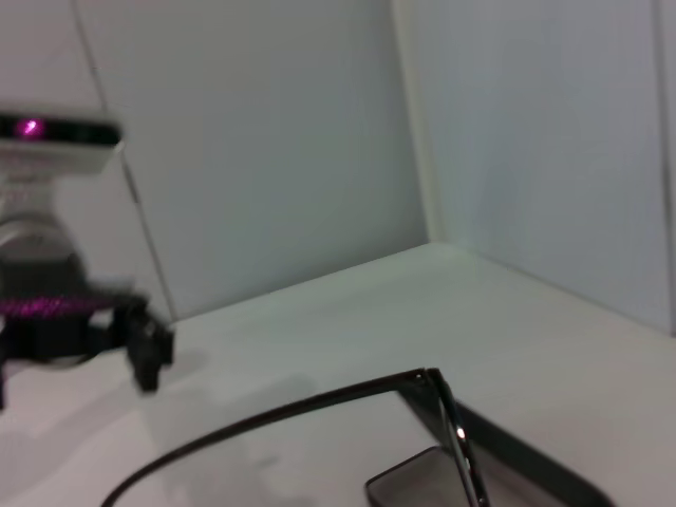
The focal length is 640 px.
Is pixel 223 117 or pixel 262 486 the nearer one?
pixel 262 486

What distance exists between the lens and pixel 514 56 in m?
0.652

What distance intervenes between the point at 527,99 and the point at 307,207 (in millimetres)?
322

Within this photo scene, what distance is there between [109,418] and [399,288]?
360mm

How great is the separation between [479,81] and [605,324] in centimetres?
29.9

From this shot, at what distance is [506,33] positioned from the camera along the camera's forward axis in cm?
65.2

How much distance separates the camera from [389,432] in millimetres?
519

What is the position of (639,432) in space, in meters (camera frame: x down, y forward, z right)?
(0.129, 0.470, 0.214)

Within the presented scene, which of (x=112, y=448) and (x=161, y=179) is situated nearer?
(x=112, y=448)

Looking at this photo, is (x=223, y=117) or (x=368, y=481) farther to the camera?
(x=223, y=117)

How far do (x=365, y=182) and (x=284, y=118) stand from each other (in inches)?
5.76

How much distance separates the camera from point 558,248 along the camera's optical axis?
0.692 metres

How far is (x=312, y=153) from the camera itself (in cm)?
83.5

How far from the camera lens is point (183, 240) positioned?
0.796 meters

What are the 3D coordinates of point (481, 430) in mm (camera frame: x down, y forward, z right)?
(134, 494, 105)

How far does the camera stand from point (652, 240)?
564mm

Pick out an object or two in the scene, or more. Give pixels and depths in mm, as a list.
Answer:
- case (518, 459): 456 mm

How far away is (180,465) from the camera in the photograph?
0.525 metres
